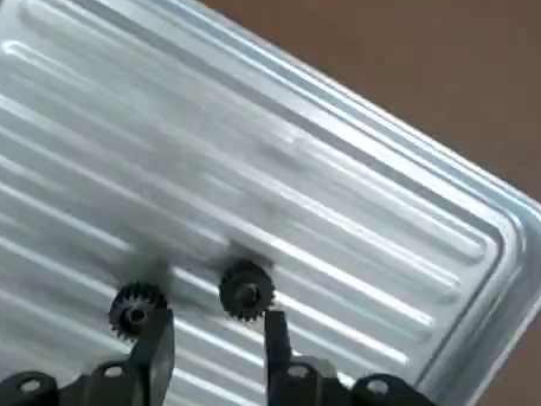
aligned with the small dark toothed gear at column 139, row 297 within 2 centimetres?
No

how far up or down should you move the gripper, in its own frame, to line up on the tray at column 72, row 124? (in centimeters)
In the gripper frame, the vertical correction needed to align with the tray at column 72, row 124 is 7.1 centimetres up.

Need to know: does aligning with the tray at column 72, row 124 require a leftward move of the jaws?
Yes

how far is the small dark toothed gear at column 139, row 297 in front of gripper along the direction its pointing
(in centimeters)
The forward distance from the fingertips along the tool axis to the small dark toothed gear at column 139, row 297 is 1.7 centimetres.

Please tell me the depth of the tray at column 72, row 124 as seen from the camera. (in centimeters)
By my estimate, the tray at column 72, row 124 is 16.9 centimetres from the camera.

